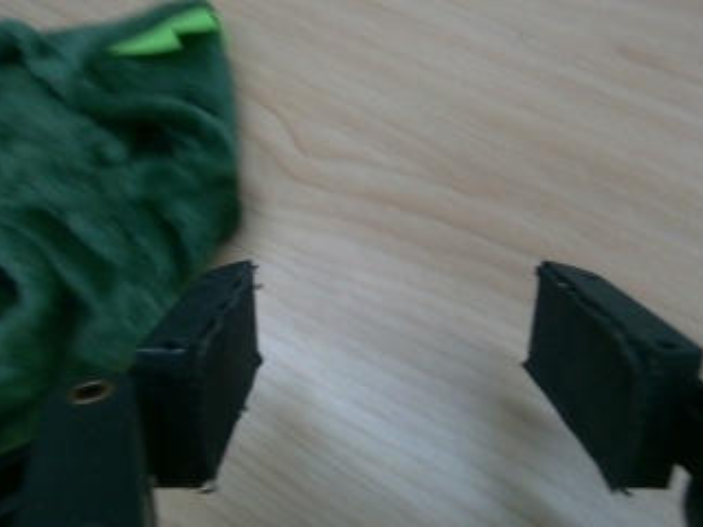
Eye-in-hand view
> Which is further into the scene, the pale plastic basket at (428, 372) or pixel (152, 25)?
not in view
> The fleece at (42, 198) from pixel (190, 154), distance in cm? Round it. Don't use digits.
four centimetres
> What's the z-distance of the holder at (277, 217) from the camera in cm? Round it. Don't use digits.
no holder in view
